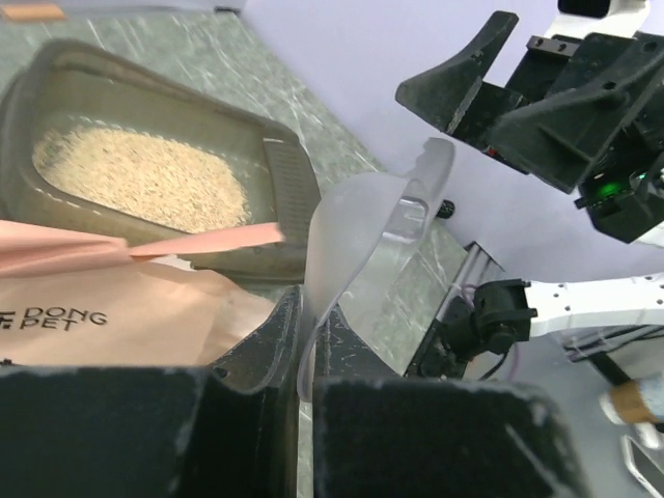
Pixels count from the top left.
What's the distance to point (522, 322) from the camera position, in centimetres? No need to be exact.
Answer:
53 cm.
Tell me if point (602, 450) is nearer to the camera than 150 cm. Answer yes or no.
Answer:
Yes.
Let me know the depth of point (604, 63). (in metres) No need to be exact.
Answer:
0.26 m.
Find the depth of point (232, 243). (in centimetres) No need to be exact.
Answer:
18 cm.
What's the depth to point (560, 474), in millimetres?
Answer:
30 mm.
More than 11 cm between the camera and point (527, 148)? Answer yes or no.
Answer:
Yes.
